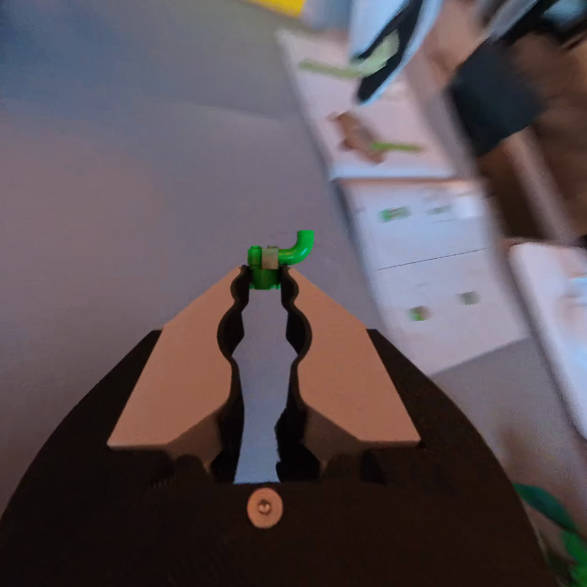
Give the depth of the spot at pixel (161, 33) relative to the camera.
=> 10.2in
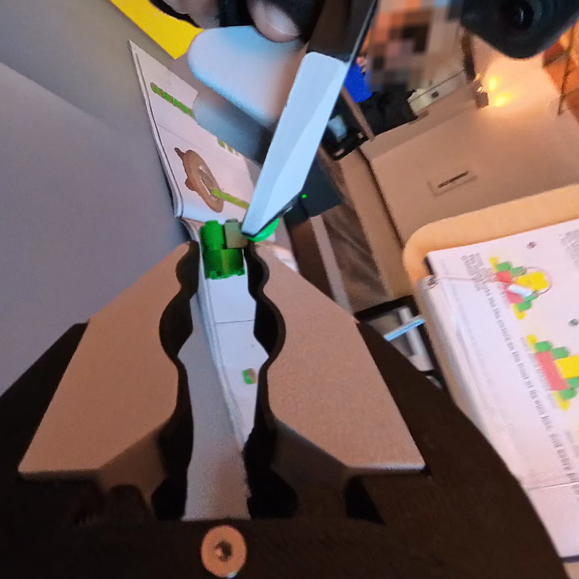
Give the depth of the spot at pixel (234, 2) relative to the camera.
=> 5.5in
